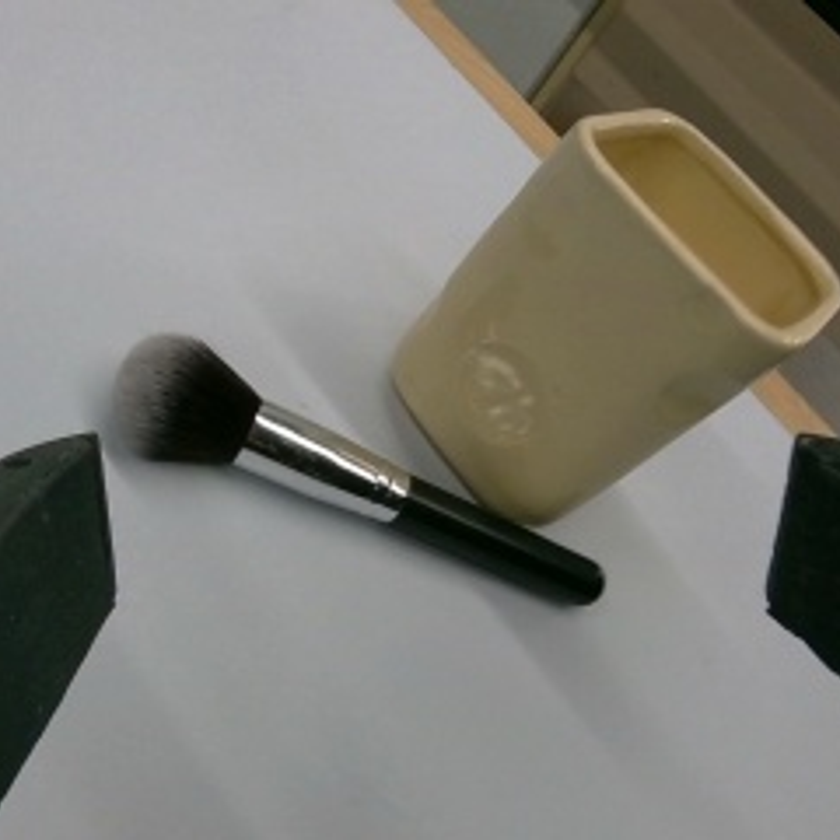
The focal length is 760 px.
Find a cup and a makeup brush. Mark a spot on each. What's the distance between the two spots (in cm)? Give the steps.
Cup: at (638, 288), depth: about 18.9 cm
Makeup brush: at (197, 414), depth: about 19.9 cm
Gap across the image: about 11.6 cm
Depth gap = 19.9 - 18.9 = 1.0 cm
Total distance = sqrt(gap across the image^2 + depth gap^2) = sqrt(11.6^2 + 1.0^2) = 11.6 cm
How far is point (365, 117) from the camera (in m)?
0.369
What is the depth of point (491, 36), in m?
1.506
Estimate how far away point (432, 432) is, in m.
0.252
